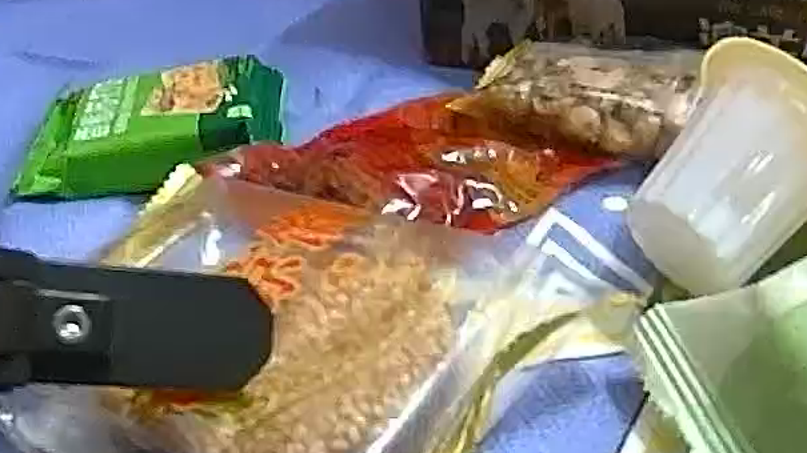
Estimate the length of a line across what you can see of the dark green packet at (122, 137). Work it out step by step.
True size ≈ 8.0 cm
Edges: (23, 155), (283, 108)
Size in the image = sqrt((283 - 23)^2 + (155 - 108)^2) = 264 px
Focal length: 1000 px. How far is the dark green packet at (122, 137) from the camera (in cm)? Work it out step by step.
Depth = focal length * true size / size in the image = 1000 * 8.0 / 264 = 30.3 cm
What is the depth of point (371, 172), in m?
0.258
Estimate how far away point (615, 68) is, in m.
0.265
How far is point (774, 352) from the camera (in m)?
0.154
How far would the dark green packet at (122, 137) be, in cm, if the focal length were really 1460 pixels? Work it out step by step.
Depth = focal length * true size / size in the image = 1460 * 8.0 / 264 = 44.2 cm
